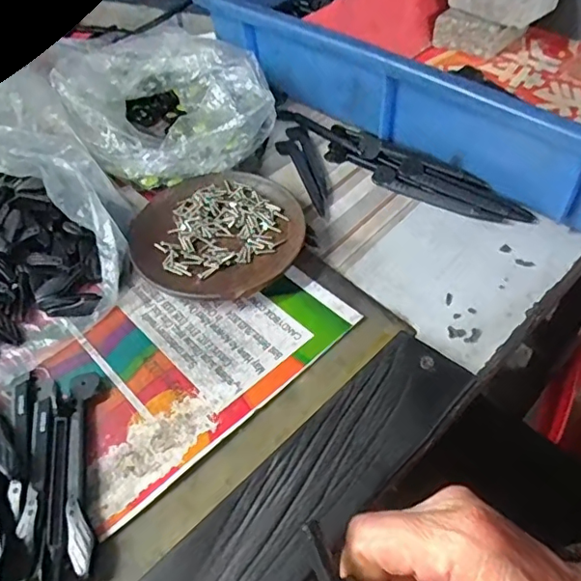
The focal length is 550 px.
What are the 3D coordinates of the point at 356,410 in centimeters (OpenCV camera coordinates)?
(3.4, 6.2, 28.0)

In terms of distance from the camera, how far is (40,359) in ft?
1.037

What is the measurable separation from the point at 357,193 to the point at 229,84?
13.6 centimetres

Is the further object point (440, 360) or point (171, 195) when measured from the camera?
point (171, 195)

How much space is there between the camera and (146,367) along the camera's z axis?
1.032 ft

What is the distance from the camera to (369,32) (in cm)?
51.6

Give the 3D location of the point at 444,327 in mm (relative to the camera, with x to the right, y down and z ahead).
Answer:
(93, 22, 328)

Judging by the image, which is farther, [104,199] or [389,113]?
[389,113]

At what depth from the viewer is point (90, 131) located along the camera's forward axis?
15.41 inches

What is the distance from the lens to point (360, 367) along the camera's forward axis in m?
0.307

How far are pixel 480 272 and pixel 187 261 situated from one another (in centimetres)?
19.1

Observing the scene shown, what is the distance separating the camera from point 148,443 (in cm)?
28.2

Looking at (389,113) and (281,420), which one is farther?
(389,113)

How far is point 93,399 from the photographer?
29.7cm

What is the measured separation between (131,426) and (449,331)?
0.620ft

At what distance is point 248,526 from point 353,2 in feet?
1.497

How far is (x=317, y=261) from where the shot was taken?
0.367 metres

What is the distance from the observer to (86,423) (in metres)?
0.290

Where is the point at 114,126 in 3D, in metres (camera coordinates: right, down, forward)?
(-0.126, -0.117, 0.389)

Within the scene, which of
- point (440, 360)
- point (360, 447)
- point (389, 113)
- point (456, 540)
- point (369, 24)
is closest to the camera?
point (456, 540)

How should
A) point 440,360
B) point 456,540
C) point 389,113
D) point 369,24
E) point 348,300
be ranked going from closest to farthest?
1. point 456,540
2. point 440,360
3. point 348,300
4. point 389,113
5. point 369,24

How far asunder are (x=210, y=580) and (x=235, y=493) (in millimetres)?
37

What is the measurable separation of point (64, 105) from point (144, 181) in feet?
0.245
